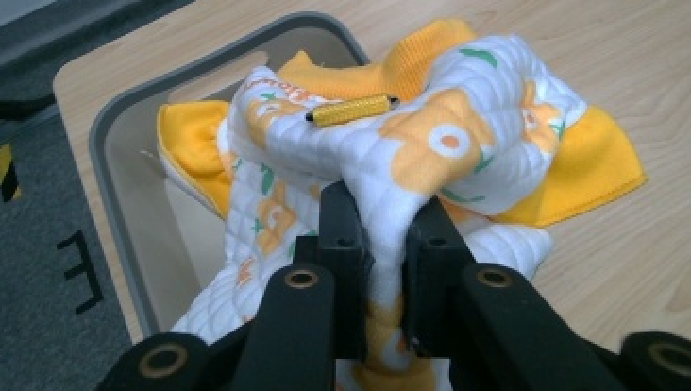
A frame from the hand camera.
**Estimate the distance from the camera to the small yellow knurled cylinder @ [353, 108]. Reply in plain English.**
Around 10.7 cm.

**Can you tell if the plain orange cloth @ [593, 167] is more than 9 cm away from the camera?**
Yes

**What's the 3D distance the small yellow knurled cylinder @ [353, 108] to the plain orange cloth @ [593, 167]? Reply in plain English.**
roughly 8.6 cm

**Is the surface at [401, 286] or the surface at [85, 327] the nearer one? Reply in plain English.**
The surface at [401, 286], I think.

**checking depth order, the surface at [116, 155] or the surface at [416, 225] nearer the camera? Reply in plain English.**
It's the surface at [416, 225].

